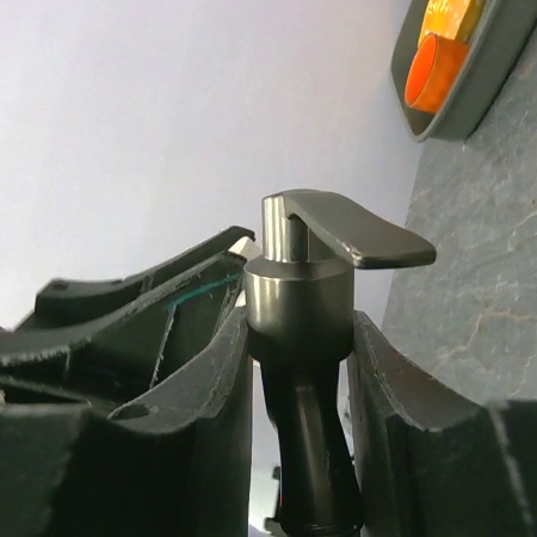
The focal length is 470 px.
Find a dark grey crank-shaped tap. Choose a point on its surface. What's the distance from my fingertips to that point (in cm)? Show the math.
Where the fingertips would meet: pixel (308, 317), depth: about 14.9 cm
Dark grey crank-shaped tap: pixel (320, 235), depth: about 9.8 cm
Ahead = object depth - fingertip depth = 9.8 - 14.9 = -5.1 cm
Right of the fingertips: about 0.3 cm
Down from the fingertips: about -2.4 cm
Straight-line distance = sqrt(ahead^2 + right^2 + down^2) = sqrt((-5.1)^2 + 0.3^2 + (-2.4)^2) = 5.6 cm
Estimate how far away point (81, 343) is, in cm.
20.2
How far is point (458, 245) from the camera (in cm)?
55.1
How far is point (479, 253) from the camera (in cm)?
50.1
